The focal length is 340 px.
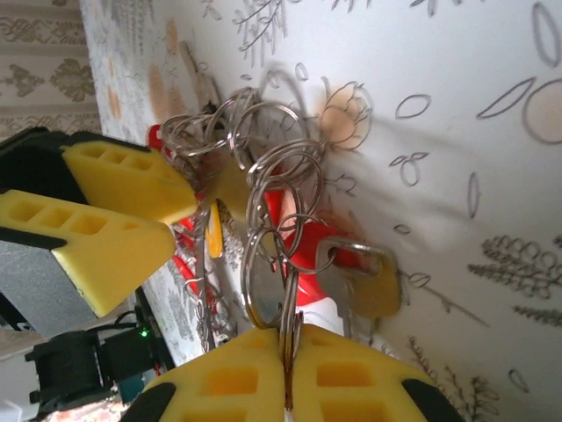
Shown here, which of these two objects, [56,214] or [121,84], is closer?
[56,214]

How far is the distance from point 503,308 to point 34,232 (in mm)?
137

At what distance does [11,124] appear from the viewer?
0.547 metres

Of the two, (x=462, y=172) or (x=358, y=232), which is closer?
(x=462, y=172)

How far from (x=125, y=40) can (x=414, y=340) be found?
30.7cm

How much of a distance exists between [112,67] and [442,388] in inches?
15.55

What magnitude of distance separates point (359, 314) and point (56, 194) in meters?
0.153

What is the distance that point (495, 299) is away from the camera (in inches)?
2.55

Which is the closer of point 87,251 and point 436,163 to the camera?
point 436,163

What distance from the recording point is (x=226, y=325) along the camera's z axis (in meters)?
0.207

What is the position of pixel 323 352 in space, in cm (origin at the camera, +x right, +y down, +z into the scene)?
(0.9, 3.0, 7.3)

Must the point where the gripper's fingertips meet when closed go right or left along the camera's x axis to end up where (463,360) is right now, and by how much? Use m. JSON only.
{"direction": "right", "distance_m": 0.038}

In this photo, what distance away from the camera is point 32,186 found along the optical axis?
159mm

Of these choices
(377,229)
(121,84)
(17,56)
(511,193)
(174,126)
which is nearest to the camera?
(511,193)

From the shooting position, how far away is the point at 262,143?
125mm

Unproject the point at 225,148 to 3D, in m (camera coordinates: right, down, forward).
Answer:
(-0.023, -0.025, 0.136)

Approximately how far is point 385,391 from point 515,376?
2.7cm

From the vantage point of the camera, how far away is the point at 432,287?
7.6 cm

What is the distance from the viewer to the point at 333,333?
8.2 cm

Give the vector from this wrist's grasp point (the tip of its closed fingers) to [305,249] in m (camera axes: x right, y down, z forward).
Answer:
(0.006, -0.023, 0.017)

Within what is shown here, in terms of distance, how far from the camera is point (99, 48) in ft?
1.307

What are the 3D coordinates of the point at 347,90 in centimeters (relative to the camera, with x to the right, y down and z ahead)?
(1.6, -3.0, 8.6)

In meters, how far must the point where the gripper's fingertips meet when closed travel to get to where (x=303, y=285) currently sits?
0.026

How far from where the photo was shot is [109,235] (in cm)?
12.4

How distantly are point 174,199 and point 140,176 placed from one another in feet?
0.059

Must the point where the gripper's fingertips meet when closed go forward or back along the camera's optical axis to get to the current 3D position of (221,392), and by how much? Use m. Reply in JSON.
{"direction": "back", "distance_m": 0.023}

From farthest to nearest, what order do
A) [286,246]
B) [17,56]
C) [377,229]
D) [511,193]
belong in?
[17,56], [286,246], [377,229], [511,193]
